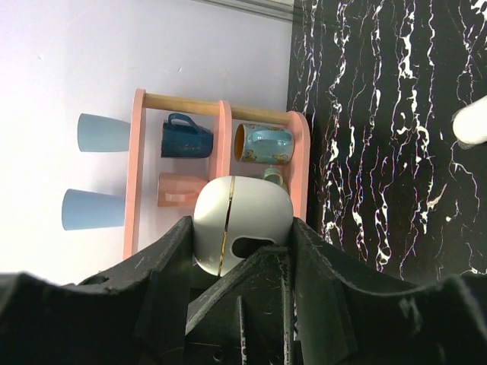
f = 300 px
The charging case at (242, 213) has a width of 0.043 metres.
